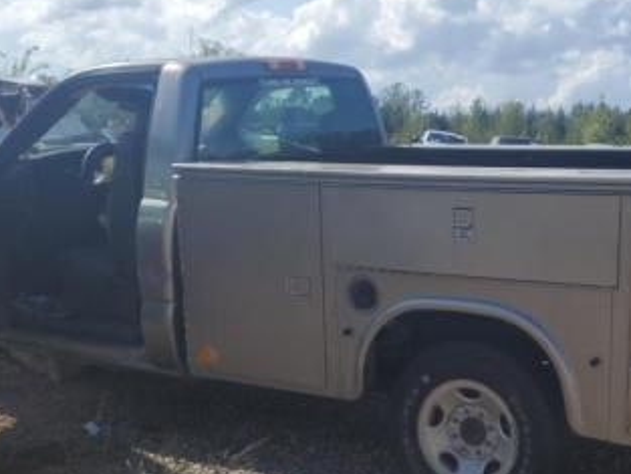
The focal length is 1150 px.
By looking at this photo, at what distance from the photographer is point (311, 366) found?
562 cm

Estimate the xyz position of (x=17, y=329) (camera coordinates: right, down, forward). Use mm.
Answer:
(-1735, 546, 6849)

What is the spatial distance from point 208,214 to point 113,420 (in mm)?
1591

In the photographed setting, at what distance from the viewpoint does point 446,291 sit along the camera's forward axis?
16.8ft

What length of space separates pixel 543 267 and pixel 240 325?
1.70 m

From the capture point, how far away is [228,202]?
5710 mm

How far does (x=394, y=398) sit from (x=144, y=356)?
60.6 inches

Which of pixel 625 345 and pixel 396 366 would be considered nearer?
pixel 625 345

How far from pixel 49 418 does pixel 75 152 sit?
1649 mm

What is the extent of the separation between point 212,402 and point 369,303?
199 centimetres

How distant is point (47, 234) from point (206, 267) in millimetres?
1693

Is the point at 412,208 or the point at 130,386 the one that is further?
the point at 130,386

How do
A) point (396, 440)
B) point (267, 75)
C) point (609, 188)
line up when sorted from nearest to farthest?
1. point (609, 188)
2. point (396, 440)
3. point (267, 75)

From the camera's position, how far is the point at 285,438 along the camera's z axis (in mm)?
6340

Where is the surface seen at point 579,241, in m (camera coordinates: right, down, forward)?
(1.09, 0.01, 4.69)

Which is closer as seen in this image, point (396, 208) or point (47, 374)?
point (396, 208)

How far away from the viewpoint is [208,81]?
6310 millimetres

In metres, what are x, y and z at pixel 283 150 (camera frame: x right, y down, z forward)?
(-0.18, -0.49, 6.69)

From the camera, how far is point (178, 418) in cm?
672

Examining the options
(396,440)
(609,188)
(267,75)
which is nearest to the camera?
(609,188)

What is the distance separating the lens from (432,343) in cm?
544

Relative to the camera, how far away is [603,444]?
603cm

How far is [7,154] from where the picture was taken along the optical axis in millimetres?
6669
